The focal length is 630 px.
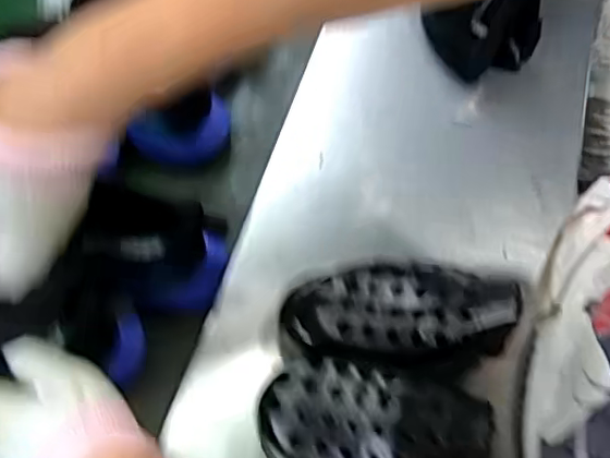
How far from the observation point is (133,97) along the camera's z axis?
0.884 feet

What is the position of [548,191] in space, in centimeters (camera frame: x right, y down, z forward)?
(19.2, -3.0, 49.7)

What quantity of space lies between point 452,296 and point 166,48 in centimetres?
21.3

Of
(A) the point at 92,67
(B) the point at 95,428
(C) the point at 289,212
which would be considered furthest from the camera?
(C) the point at 289,212

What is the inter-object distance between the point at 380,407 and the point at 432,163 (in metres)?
0.24

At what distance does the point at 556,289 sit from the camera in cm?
41.9

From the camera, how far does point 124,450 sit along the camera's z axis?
0.956 feet

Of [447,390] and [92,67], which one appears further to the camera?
[447,390]

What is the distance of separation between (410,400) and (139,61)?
0.691ft

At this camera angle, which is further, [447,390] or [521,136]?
[521,136]

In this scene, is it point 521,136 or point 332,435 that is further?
point 521,136

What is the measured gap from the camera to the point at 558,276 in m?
0.43

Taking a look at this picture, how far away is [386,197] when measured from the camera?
486 mm

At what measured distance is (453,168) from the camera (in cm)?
50.7

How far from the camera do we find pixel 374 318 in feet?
1.20

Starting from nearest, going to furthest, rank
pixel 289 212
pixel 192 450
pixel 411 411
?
pixel 411 411 → pixel 192 450 → pixel 289 212

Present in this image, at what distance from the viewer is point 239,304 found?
43.7 centimetres

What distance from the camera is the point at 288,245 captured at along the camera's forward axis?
454 millimetres

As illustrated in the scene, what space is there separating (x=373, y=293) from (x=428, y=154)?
18.1cm

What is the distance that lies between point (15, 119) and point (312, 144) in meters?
0.28

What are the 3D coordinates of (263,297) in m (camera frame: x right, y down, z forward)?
(-0.029, 0.047, 0.439)

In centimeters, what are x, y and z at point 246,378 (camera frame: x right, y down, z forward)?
(-3.8, 9.9, 41.6)

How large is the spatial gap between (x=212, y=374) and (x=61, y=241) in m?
0.16
